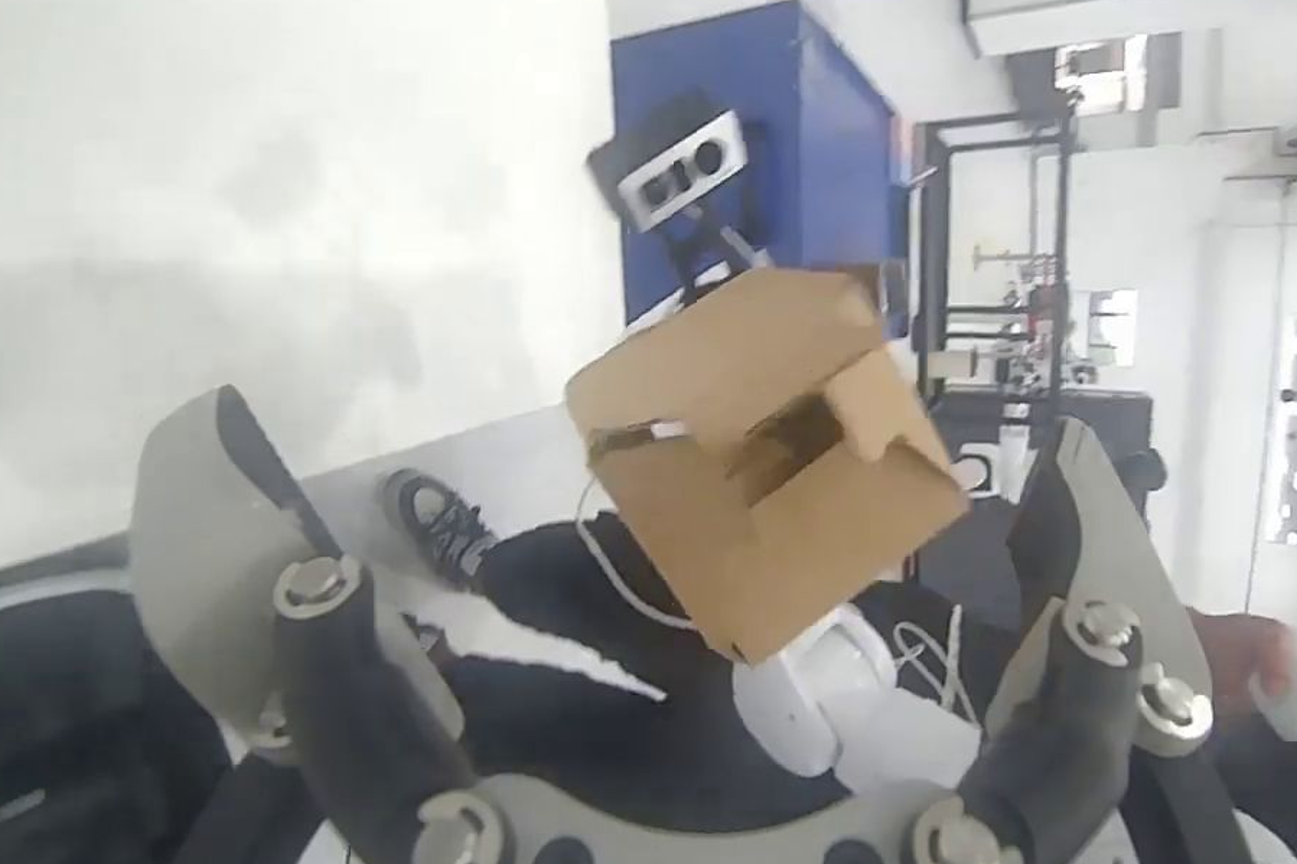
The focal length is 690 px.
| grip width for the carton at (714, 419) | 7.8 cm |
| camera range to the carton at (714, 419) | 16.1 cm |
